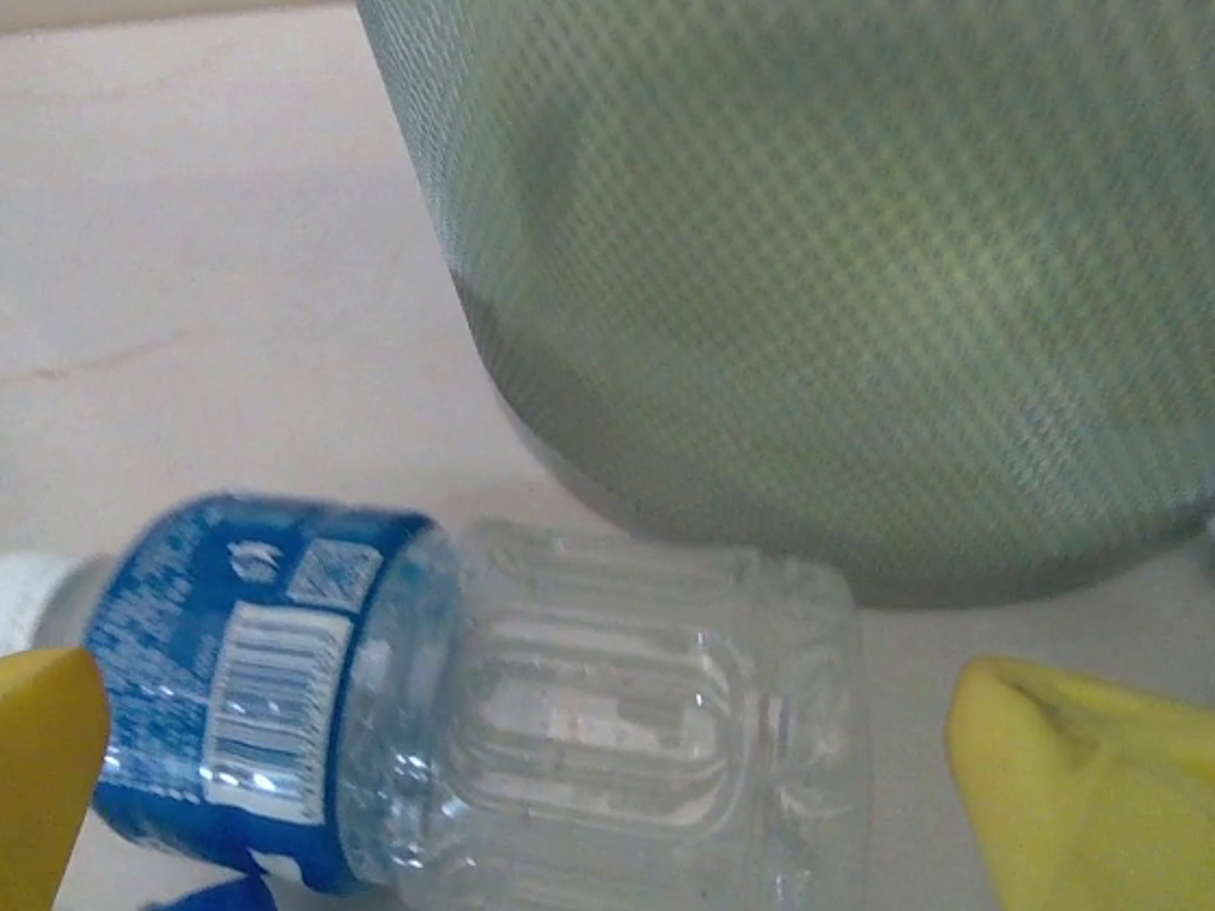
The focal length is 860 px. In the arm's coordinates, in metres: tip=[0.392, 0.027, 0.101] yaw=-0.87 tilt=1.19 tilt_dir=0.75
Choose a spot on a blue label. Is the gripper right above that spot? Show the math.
Blue label: pixel (224, 630)
Where the gripper would land: (556, 791)
Offset right in the image ~ -0.048 m
Offset up in the image ~ 0.021 m
Image right, in the arm's axes = (cos(yaw), sin(yaw)) = (cos(-0.87), sin(-0.87)) = (0.645, -0.764)
Image up, in the arm's axes = (-sin(yaw), cos(yaw)) = (0.764, 0.645)
Move = offset right * image right + offset up * image up = -0.048 * (0.645, -0.764) + 0.021 * (0.764, 0.645) = (-0.015, 0.050) m
Goal = tip + move = (0.392, 0.027) + (-0.015, 0.050) = (0.377, 0.077) m
Length of the move = sqrt((-0.015)**2 + 0.050**2) = 0.052 m
Lined up (within 0.02 m)? 0.052 >= 0.02, so no
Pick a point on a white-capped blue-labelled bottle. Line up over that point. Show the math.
White-capped blue-labelled bottle: pixel (504, 716)
Where the gripper would land: (556, 791)
Offset right in the image ~ -0.006 m
Offset up in the image ~ 0.009 m
Image right, in the arm's axes = (cos(yaw), sin(yaw)) = (cos(-0.87), sin(-0.87)) = (0.645, -0.764)
Image up, in the arm's axes = (-sin(yaw), cos(yaw)) = (0.764, 0.645)
Move = offset right * image right + offset up * image up = -0.006 * (0.645, -0.764) + 0.009 * (0.764, 0.645) = (0.003, 0.010) m
Goal = tip + move = (0.392, 0.027) + (0.003, 0.010) = (0.395, 0.037) m
Length of the move = sqrt(0.003**2 + 0.010**2) = 0.010 m
Lined up already (within 0.02 m)? 0.010 < 0.02, so yes
